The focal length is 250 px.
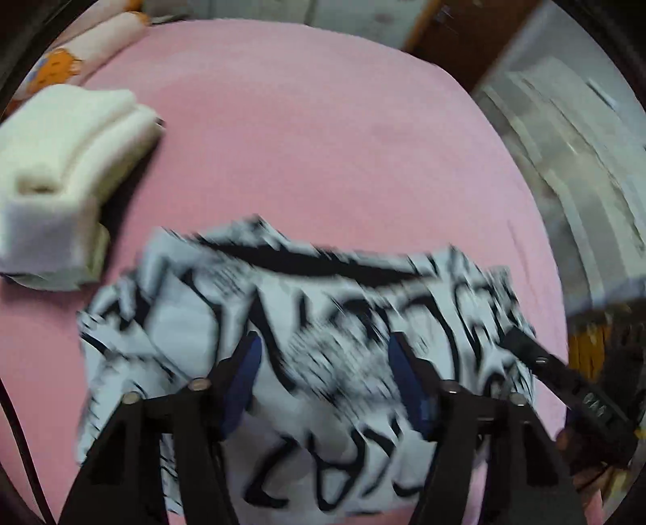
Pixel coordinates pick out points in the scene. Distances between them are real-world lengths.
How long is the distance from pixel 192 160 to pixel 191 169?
1.9 cm

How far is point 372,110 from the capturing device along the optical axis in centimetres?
47.0

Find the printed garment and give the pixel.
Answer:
[307,343]

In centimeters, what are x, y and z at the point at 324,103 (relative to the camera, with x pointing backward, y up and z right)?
(-43.0, 34.8, 0.2)

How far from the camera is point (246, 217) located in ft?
0.93

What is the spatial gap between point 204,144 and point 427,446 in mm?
513

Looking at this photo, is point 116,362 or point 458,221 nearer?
point 116,362

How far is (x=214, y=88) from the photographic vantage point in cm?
37.4

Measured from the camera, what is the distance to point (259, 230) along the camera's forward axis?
27.9 centimetres

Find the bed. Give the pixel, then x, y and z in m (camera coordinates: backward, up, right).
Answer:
(323, 141), at (-0.376, 0.219, 0.000)

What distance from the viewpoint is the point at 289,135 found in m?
0.36

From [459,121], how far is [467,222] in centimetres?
50.0

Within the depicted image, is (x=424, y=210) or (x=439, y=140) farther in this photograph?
(x=439, y=140)

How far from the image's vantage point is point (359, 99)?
0.48 m

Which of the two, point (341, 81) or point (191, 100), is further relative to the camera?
point (341, 81)

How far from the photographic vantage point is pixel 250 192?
0.986 feet

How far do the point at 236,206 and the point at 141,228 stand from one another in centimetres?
12.5

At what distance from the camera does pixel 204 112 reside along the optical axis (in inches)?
13.33

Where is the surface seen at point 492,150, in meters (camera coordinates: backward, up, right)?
(-0.630, 0.417, 0.570)
